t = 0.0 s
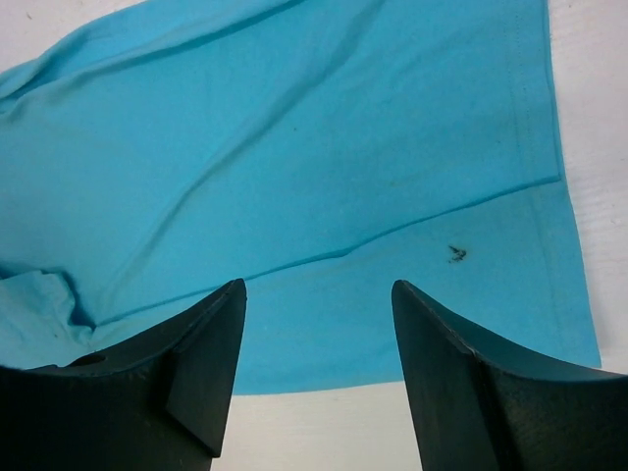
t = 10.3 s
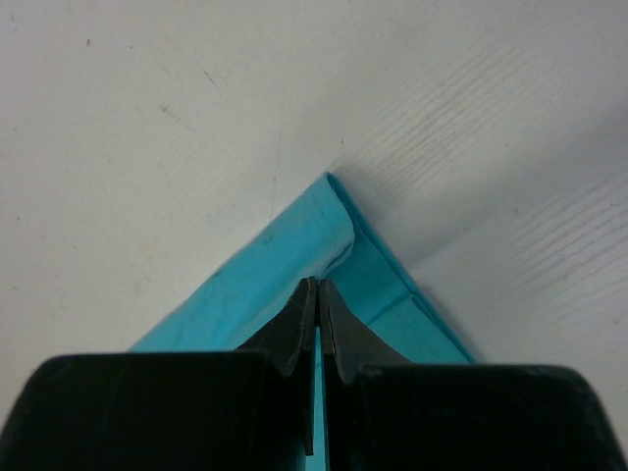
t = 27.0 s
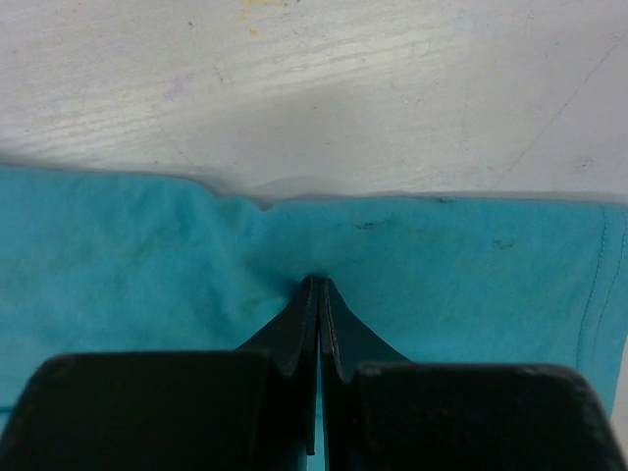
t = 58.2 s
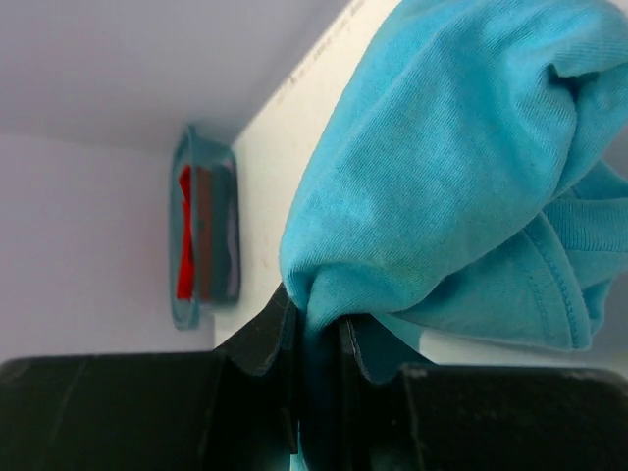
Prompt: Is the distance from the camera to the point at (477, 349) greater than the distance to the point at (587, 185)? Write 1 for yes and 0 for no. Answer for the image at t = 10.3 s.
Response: 1

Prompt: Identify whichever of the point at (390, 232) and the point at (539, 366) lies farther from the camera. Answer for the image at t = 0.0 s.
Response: point at (390, 232)

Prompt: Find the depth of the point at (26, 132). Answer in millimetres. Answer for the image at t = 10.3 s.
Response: 318

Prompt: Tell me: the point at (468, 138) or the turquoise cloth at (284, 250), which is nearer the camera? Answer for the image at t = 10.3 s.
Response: point at (468, 138)

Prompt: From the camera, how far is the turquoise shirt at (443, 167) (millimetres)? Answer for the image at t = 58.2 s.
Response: 96

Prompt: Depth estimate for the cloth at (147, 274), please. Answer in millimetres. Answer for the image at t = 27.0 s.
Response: 143

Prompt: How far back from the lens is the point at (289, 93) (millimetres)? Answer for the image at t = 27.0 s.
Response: 129

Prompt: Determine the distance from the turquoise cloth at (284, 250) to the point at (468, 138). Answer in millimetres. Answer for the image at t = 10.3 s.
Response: 120

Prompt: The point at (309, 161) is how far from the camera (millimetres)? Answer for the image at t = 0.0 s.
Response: 256

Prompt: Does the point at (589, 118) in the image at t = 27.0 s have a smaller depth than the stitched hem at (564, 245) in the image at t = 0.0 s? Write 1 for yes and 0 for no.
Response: 1

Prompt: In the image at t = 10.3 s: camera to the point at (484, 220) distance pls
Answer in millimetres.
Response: 198

